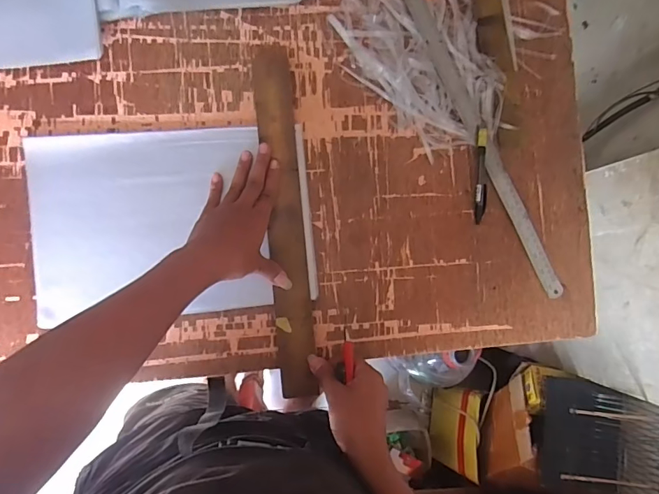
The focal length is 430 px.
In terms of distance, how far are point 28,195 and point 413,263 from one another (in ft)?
1.61

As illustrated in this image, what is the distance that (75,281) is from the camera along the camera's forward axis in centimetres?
52.7

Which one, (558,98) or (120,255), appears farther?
(558,98)

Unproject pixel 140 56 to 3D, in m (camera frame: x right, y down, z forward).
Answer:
(-0.243, -0.244, 0.561)

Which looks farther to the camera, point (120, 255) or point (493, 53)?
point (493, 53)

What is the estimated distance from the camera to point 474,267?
1.962 ft

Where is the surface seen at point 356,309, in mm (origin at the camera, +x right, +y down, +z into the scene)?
(37, 83, 578)

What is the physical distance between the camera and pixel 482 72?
1.961 feet

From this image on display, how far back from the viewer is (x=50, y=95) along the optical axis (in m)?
0.55

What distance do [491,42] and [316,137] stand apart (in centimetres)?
28.4

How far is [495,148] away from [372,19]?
0.791 feet

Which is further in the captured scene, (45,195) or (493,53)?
(493,53)

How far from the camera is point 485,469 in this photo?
3.589ft

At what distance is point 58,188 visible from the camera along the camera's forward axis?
1.757 feet

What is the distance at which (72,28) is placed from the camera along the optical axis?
542 millimetres

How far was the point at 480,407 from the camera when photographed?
1.15m

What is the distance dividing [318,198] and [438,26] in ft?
0.96

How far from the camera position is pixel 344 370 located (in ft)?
1.74

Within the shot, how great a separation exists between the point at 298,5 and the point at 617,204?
0.69 m

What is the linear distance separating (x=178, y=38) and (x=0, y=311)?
40.5 cm

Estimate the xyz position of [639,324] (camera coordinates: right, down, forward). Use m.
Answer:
(0.565, 0.142, 0.781)
